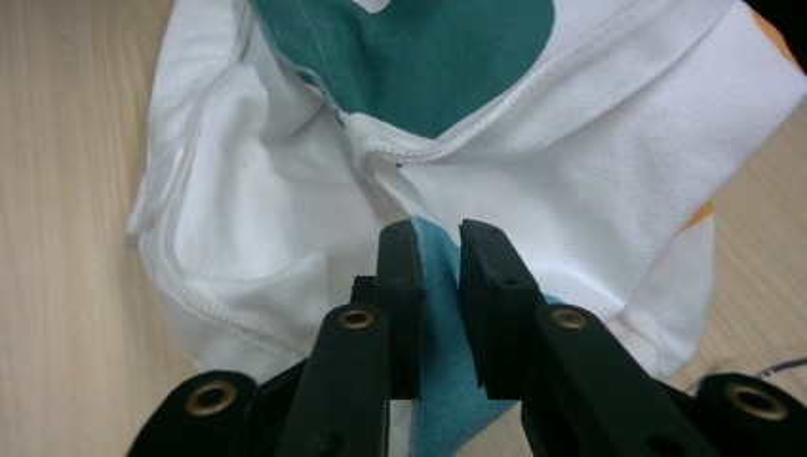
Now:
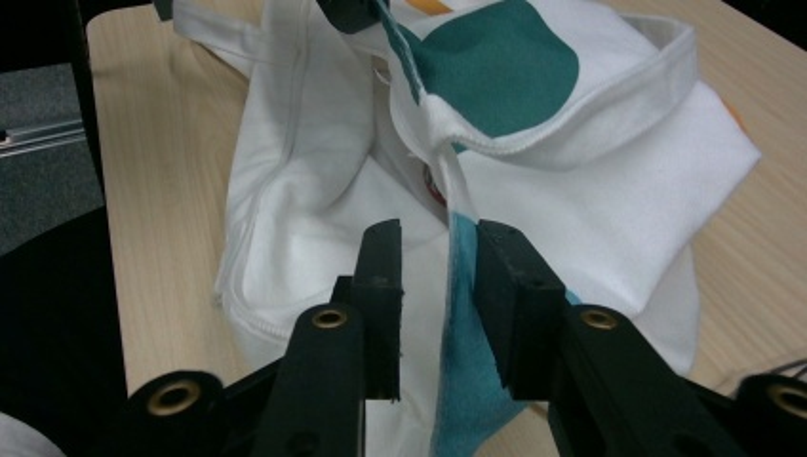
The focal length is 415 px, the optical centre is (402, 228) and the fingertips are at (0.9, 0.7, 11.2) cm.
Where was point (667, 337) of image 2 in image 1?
[673, 324]
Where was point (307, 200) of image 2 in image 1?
[265, 124]
